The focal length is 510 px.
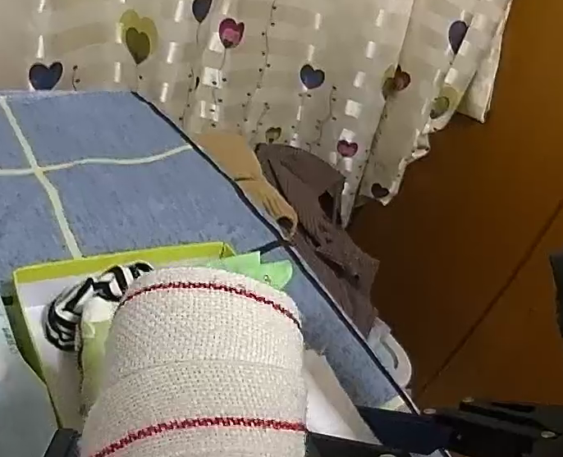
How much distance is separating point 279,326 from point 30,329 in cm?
21.8

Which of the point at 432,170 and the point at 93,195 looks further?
the point at 432,170

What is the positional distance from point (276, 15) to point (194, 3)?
215 millimetres

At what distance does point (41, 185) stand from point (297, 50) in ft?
1.950

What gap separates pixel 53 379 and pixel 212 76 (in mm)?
614

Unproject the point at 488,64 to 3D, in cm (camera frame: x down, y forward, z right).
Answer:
(-32.9, 89.9, 41.5)

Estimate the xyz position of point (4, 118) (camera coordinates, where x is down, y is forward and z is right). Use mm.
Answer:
(-124, 457, -277)

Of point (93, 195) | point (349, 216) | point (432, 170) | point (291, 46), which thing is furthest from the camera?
point (349, 216)

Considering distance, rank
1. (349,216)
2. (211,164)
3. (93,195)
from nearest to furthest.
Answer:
(93,195), (211,164), (349,216)

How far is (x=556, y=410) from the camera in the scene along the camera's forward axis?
0.674 feet

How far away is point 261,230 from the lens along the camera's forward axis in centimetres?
42.2

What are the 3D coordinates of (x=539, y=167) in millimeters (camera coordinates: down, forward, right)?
(-130, 867, 493)

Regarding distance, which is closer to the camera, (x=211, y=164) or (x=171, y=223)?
(x=171, y=223)

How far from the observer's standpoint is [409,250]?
109.9 centimetres

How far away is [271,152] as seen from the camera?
3.117 feet

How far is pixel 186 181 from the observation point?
454 mm

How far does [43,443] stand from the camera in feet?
0.555

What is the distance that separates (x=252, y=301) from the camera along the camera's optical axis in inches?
4.04

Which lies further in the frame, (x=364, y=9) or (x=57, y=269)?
(x=364, y=9)

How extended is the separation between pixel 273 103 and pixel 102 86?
0.341m

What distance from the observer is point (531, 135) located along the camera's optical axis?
87.1 cm

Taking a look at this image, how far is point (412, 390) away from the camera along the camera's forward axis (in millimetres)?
1139

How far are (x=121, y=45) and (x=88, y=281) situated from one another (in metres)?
0.479
